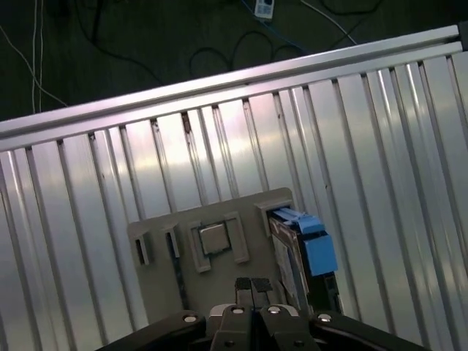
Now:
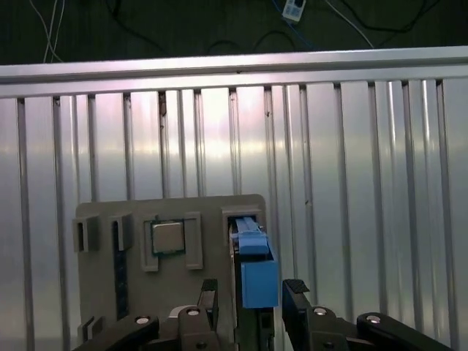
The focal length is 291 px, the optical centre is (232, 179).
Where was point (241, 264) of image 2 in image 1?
[305, 242]
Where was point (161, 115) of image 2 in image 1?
[187, 133]
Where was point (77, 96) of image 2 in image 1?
[110, 129]
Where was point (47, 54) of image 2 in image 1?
[35, 89]
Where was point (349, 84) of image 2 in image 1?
[344, 78]
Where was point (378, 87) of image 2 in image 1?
[370, 76]
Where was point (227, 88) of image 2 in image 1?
[240, 99]
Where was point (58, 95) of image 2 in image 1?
[92, 131]
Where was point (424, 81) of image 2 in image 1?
[408, 65]
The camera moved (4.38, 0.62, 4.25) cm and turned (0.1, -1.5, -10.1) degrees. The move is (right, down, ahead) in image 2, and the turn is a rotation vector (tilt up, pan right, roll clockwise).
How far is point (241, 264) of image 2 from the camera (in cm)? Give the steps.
Match in image 1: (305, 242)
Lens distortion: small
Corrected for the turn = (305, 242) rotated by (-0.1, 1.5, 10.1) degrees = (301, 256)
Parallax in x = 301 - 241 = 60 px
Pixels from centre = 301 - 232 = 69 px
Depth = (focal length * move right - pixels from centre * move ahead) / parallax = (291 * 4.38 - 69 * 4.25) / 60 = (1274.58 - 293.25) / 60 = 981.33 / 60 = 16.4 cm
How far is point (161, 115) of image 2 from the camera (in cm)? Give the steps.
Match in image 1: (187, 133)
Lens distortion: small
Corrected for the turn = (187, 133) rotated by (-0.1, 1.5, 10.1) degrees = (203, 127)
Parallax in x = 203 - 161 = 42 px
Pixels from centre = 203 - 232 = -29 px
Depth = (focal length * move right - pixels from centre * move ahead) / parallax = (291 * 4.38 - (-29) * 4.25) / 42 = (1274.58 - (-123.25)) / 42 = 1397.83 / 42 = 33.3 cm
